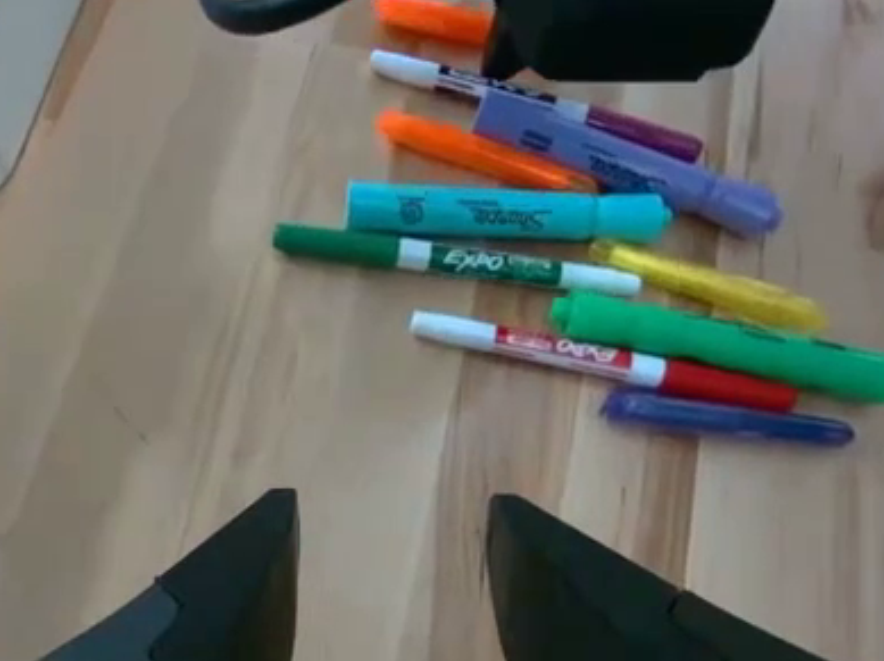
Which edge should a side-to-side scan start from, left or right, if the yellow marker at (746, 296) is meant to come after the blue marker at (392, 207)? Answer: left
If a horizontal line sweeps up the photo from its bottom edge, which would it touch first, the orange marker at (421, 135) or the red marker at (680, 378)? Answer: the red marker
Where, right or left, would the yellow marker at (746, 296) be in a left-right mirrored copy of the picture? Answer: left
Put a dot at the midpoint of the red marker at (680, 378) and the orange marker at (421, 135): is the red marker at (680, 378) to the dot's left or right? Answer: right
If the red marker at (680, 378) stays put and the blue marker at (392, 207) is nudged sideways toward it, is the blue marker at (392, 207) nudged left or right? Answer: right
